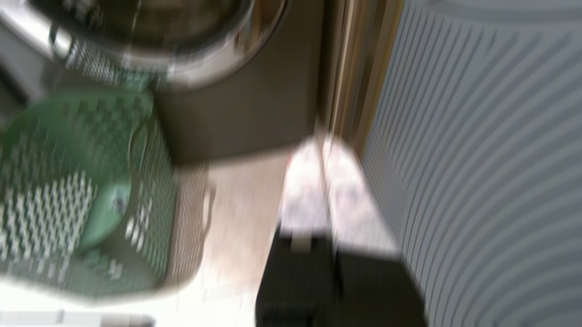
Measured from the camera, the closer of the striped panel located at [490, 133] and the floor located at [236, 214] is the striped panel.
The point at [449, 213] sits 28.3 centimetres from the camera.
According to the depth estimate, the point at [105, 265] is 50.7 centimetres from the camera.
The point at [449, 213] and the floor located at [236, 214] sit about 61.8 centimetres from each other.
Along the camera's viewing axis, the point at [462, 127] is 25.0 centimetres out.
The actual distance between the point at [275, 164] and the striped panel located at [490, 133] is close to 72.7 centimetres.
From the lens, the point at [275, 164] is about 92.2 centimetres away.
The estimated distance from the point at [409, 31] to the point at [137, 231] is 52.5 centimetres.
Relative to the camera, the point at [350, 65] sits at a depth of 27.3 centimetres.
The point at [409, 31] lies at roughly 30.2 centimetres from the camera.
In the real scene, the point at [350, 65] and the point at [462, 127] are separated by 10.7 centimetres, point to point.
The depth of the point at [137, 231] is 54.8 centimetres.
